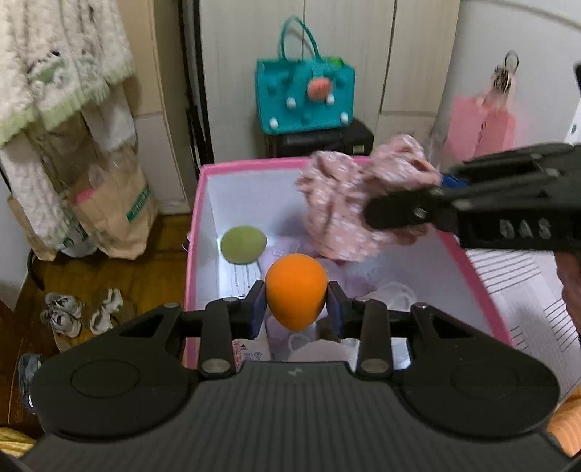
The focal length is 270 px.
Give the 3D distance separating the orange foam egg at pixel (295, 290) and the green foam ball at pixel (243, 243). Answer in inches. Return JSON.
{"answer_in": 5.8}
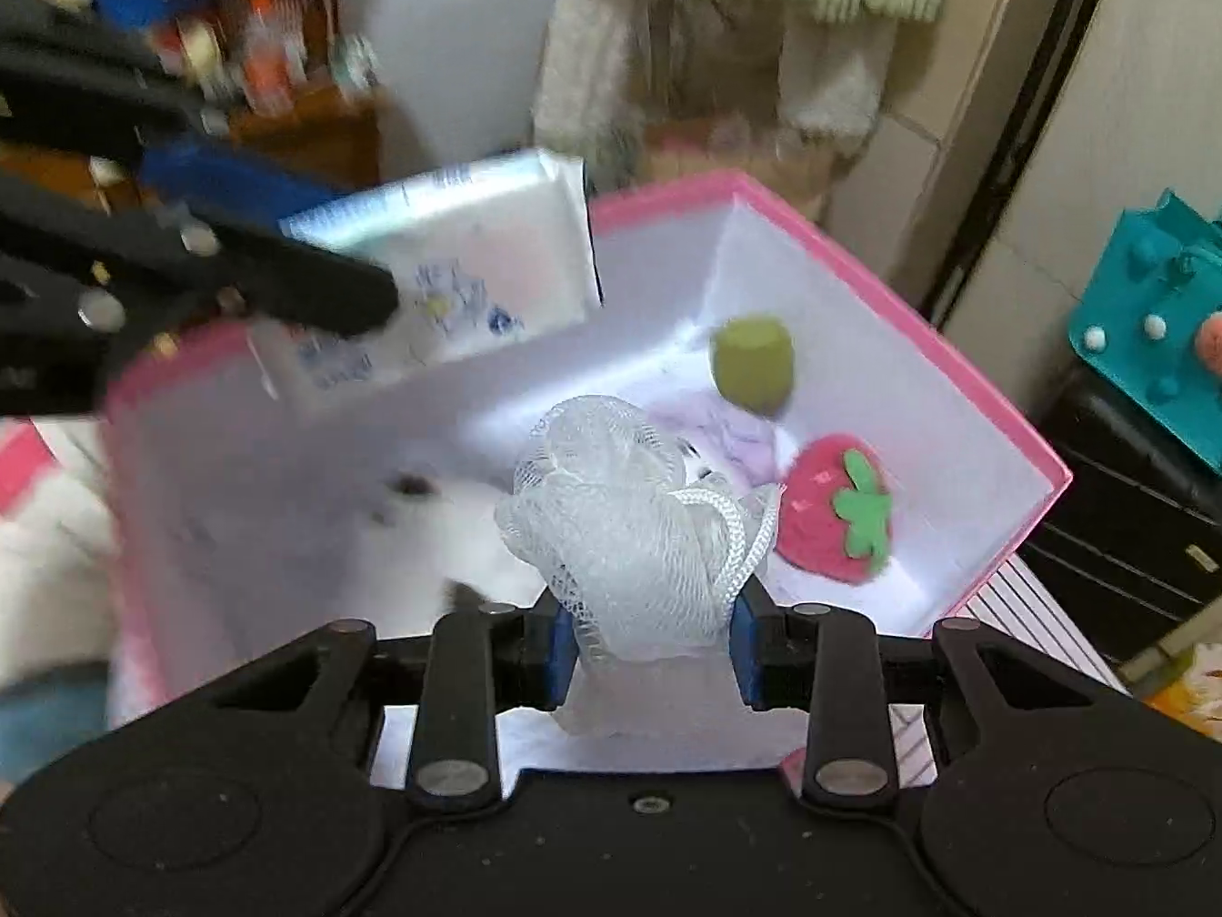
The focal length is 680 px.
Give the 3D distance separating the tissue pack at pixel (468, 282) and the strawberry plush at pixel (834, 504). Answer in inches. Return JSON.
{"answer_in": 7.4}
